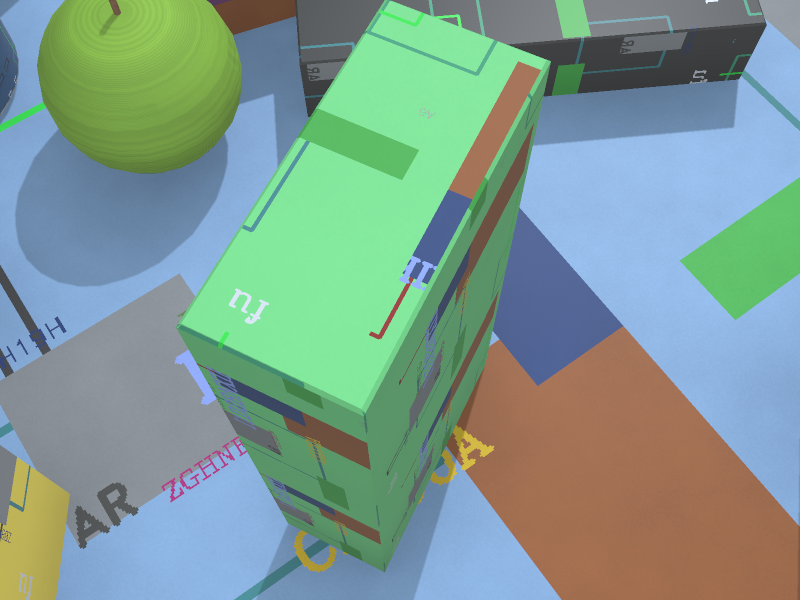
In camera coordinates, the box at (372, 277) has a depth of 6.8 inches.
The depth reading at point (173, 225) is 15.0 inches.
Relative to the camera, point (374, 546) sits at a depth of 11.2 inches.
